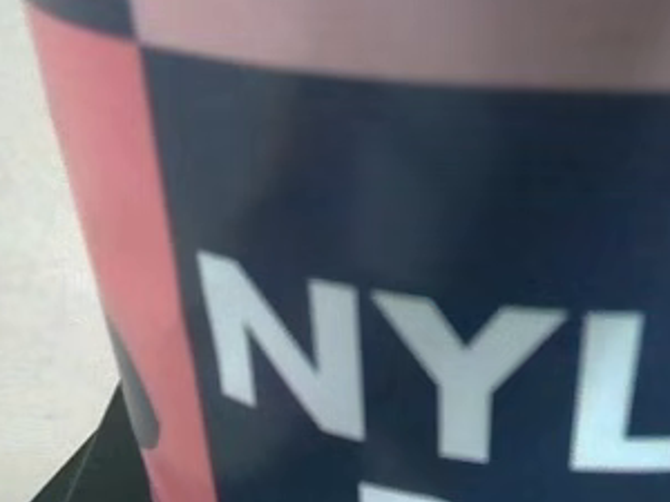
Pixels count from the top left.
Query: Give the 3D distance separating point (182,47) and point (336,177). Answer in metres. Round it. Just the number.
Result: 0.01
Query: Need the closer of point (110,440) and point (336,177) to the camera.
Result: point (336,177)
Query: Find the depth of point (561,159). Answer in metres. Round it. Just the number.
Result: 0.04
